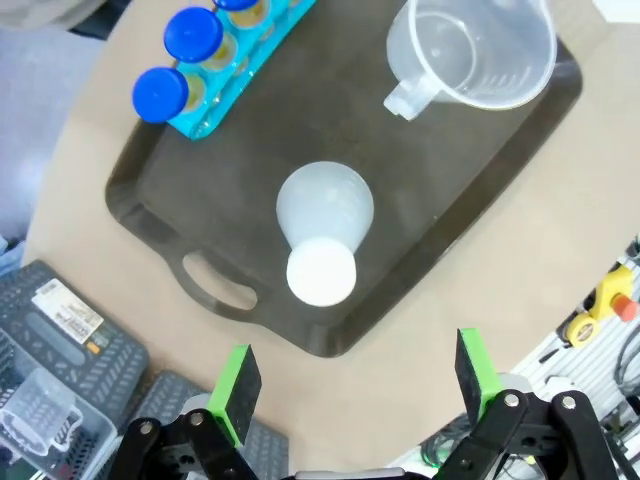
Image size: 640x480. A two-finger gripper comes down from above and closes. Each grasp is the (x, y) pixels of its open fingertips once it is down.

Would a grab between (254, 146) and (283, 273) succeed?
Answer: No

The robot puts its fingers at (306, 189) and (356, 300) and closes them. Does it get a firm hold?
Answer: Yes

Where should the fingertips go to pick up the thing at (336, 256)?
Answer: [[270, 242], [372, 238]]

